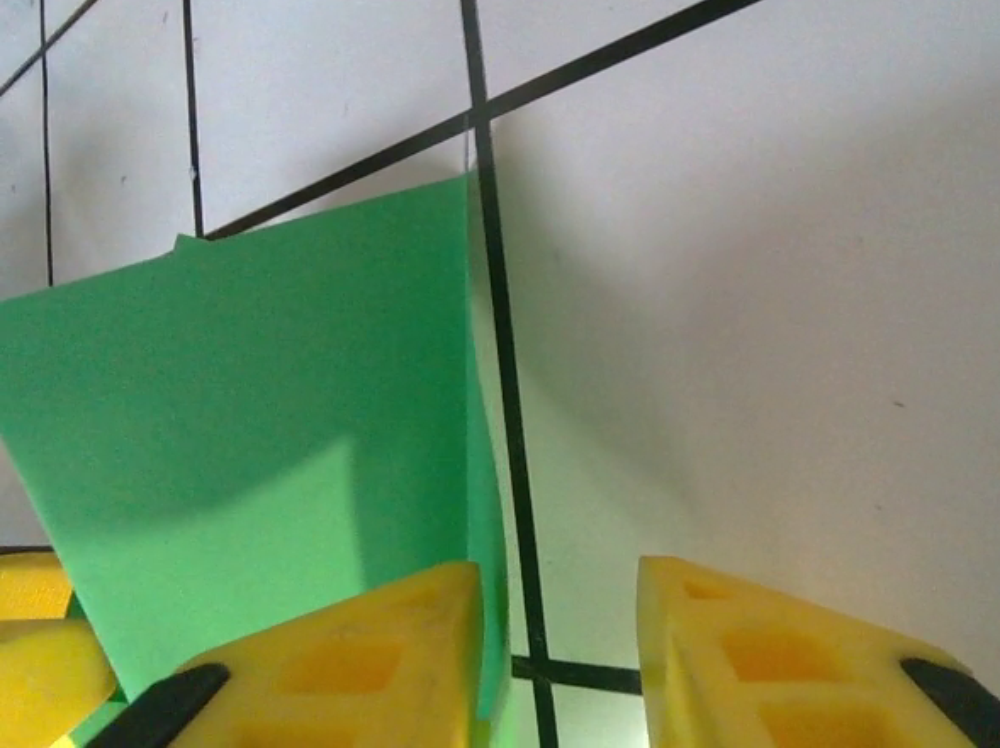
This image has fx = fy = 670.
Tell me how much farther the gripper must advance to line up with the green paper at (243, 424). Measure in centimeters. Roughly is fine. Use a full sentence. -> Measured along the approach axis, the fingertips are short of the green paper at (243, 424) by 5 cm.
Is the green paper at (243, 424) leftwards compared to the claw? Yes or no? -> Yes.
